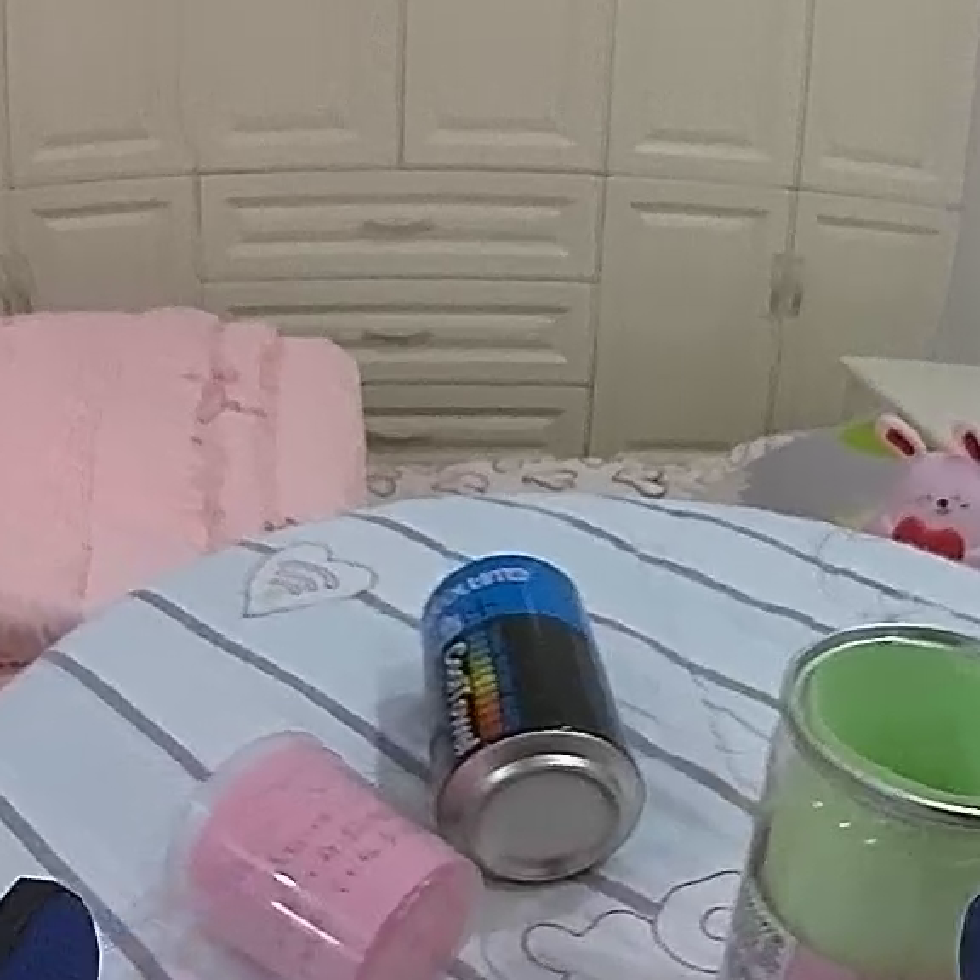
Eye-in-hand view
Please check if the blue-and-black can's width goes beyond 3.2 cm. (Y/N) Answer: Y.
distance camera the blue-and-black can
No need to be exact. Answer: About 31 cm.
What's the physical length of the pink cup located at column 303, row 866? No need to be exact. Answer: That's around 8 cm.
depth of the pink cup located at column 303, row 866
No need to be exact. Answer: The camera is 26 cm from the pink cup located at column 303, row 866.
